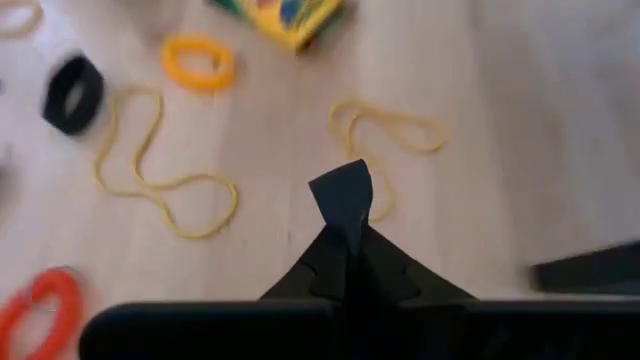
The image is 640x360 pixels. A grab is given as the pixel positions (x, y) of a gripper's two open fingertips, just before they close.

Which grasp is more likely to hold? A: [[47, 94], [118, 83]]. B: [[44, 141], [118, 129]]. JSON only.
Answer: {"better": "A", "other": "slips"}

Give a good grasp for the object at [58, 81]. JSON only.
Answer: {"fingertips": [[36, 107], [125, 91]]}

